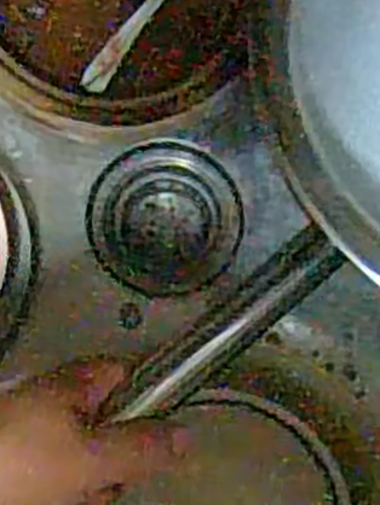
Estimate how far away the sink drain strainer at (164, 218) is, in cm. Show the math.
Endpoints: (85, 218), (243, 218)
Actual size ≈ 11.4 cm
Apparent size = 243 − 85 = 158 px
Focal length ≈ 900 px
Depth = focal length × actual size / apparent size = 900 × 11.4 / 158 = 64.9 cm
